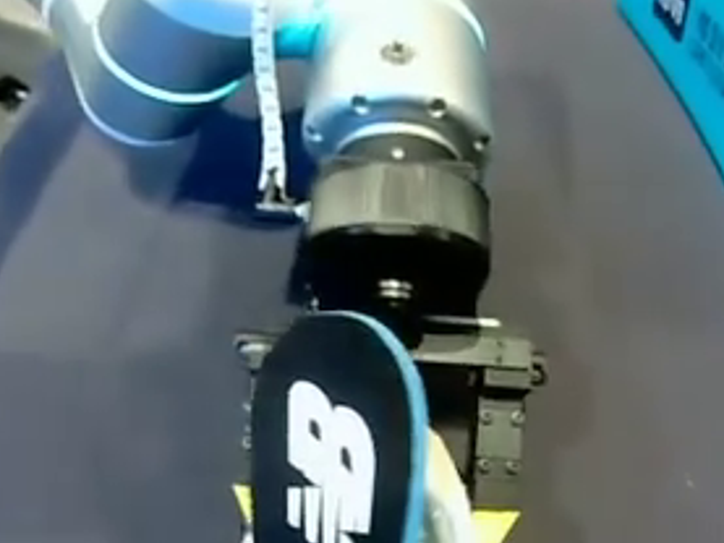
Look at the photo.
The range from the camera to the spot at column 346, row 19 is 0.258 m.
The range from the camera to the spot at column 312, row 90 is 0.262 m.
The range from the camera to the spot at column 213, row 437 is 0.279 m.
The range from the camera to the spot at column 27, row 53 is 1.147 m.
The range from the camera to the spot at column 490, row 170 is 0.367 m.
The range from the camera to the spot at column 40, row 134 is 0.469 m.
